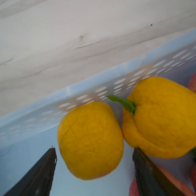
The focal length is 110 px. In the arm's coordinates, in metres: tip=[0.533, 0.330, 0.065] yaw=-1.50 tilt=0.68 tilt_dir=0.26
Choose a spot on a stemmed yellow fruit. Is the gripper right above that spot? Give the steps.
Stemmed yellow fruit: pixel (164, 117)
Going straight down, the gripper lands at: (99, 144)
Offset right in the picture ≈ 0.050 m
Offset up in the picture ≈ 0.031 m
Picture right, in the arm's axes = (cos(yaw), sin(yaw)) = (cos(-1.50), sin(-1.50)) = (0.071, -0.997)
Picture up, in the arm's axes = (-sin(yaw), cos(yaw)) = (0.997, 0.071)
Move = offset right · picture right + offset up · picture up = 0.050 · (0.071, -0.997) + 0.031 · (0.997, 0.071) = (0.034, -0.048) m
Target = tip + move = (0.533, 0.330) + (0.034, -0.048) = (0.567, 0.282) m
Length of the move = √(0.034² + (-0.048)²) = 0.059 m
Lined up (within 0.02 m)? 0.059 ≥ 0.02, so no
